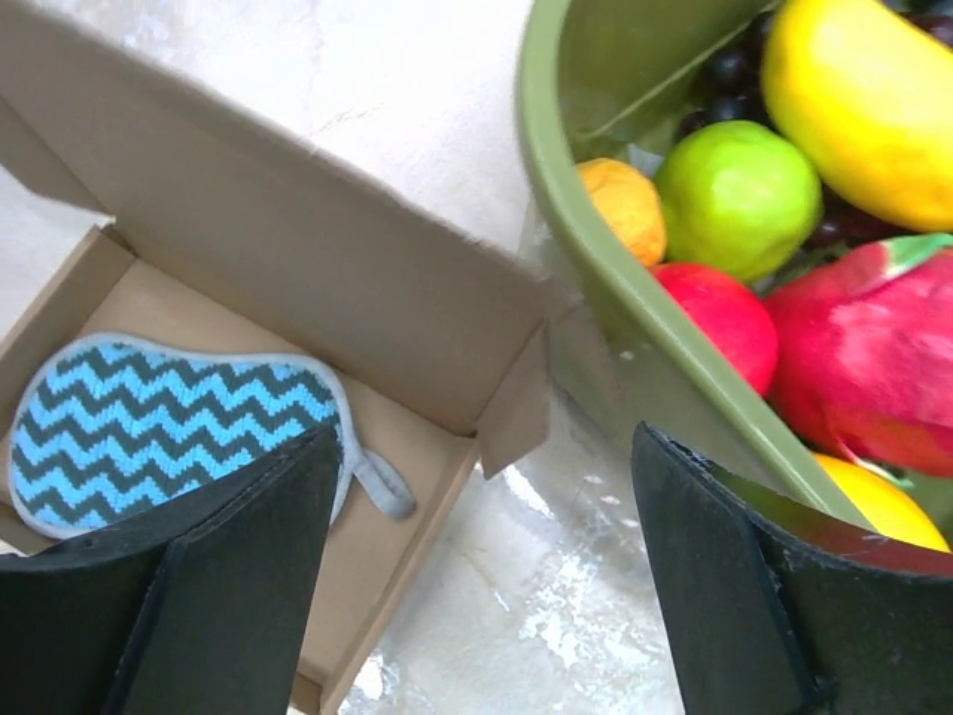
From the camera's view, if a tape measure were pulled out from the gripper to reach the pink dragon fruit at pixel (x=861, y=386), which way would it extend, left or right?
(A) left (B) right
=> (B) right
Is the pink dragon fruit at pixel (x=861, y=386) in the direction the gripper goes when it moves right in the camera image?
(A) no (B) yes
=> (B) yes
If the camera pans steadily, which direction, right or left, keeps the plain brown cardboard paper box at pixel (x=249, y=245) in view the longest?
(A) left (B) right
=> (A) left
